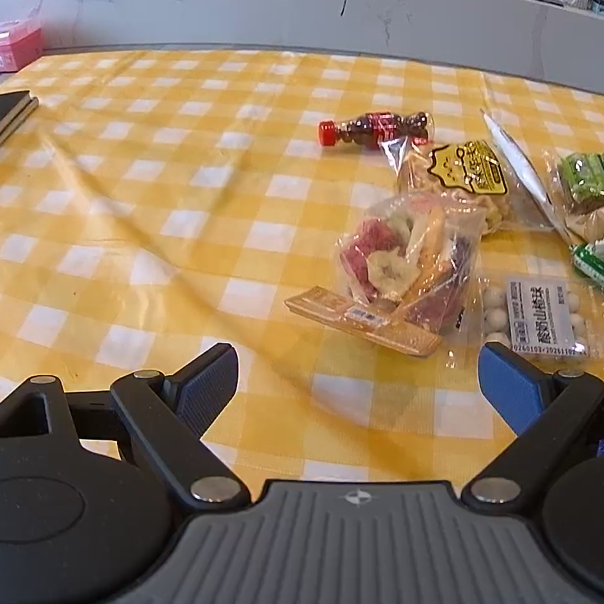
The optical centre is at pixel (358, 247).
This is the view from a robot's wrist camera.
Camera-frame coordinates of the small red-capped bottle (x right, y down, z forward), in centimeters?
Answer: (0.9, -8.9, 39.8)
